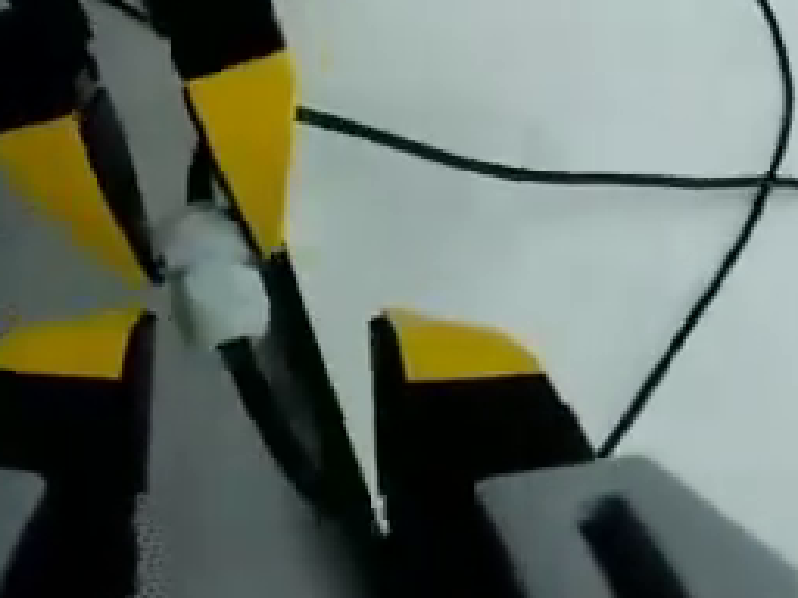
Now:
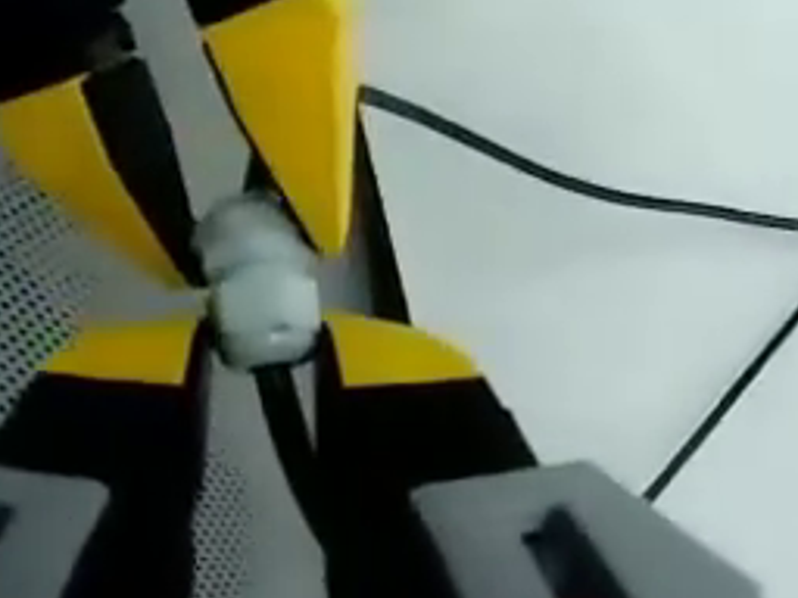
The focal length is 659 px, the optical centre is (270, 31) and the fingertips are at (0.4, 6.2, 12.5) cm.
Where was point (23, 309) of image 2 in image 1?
out of view
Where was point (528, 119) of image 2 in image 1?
[428, 114]
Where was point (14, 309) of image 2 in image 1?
out of view
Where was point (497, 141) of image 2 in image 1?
[400, 135]
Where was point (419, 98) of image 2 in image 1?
[324, 106]
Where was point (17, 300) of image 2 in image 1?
out of view
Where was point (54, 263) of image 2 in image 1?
out of view
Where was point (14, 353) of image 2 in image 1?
out of view
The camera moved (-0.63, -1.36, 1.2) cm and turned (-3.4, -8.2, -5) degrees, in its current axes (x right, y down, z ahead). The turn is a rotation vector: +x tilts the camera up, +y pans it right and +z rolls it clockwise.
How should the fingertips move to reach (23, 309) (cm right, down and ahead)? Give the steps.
In image 1: out of view, so can't triangulate
Estimated depth ~ 16.9 cm
Right of the camera ~ -7.1 cm
Down from the camera ~ 8.1 cm
Offset = (right, down, depth) - fingertips = (-7.1, 8.1, 16.9) - (0.4, 6.2, 12.5) = (-7.5, 1.9, 4.4) cm
Between the fingers? no
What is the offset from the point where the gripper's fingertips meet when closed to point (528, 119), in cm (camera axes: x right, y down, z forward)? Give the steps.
In image 1: (428, 114)
Lens distortion: too large to triangulate
Estimated depth ~ 34.5 cm
Right of the camera ~ 14.3 cm
Down from the camera ~ 4.9 cm
Offset = (right, down, depth) - fingertips = (14.3, 4.9, 34.5) - (0.4, 6.2, 12.5) = (13.9, -1.3, 22.0) cm
Between the fingers? no
